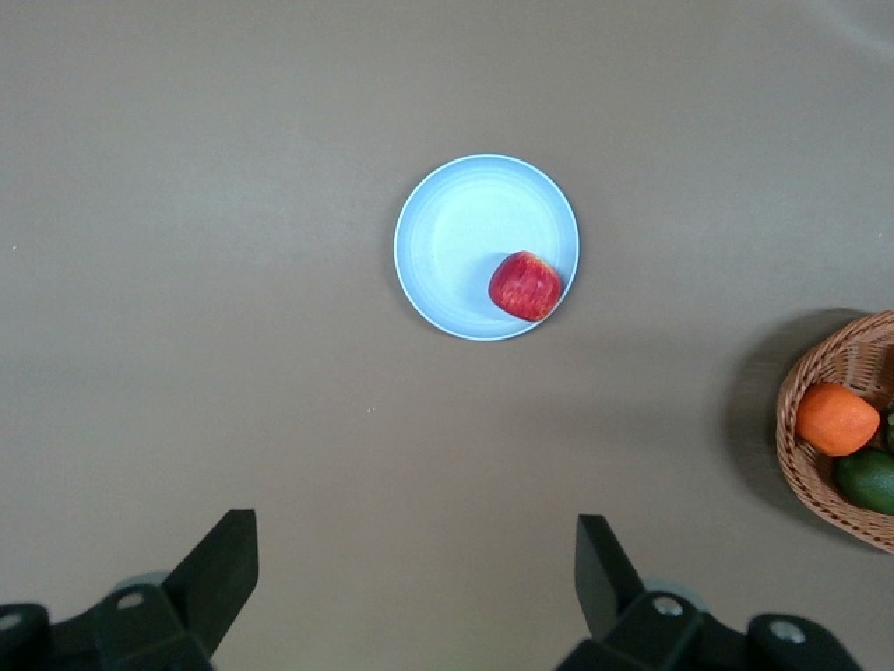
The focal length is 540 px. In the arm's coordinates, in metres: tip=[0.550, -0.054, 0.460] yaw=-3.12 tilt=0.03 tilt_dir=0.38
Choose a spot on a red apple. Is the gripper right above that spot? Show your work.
Red apple: pixel (525, 285)
Spot straight below the gripper: (454, 355)
Gap right in the image ≈ 0.077 m
Gap up in the image ≈ 0.078 m
Image right, in the arm's axes = (cos(yaw), sin(yaw)) = (cos(-3.12), sin(-3.12)) = (-1.000, -0.022)
Image up, in the arm's axes = (-sin(yaw), cos(yaw)) = (0.022, -1.000)
Move = gap right · image right + gap up · image up = 0.077 · (-1.000, -0.022) + 0.078 · (0.022, -1.000) = (-0.075, -0.080) m
Target = tip + move = (0.550, -0.054) + (-0.075, -0.080) = (0.475, -0.134) m
Distance to move = √((-0.075)² + (-0.080)²) = 0.110 m
Lined up (within 0.02 m)? 0.110 ≥ 0.02, so no
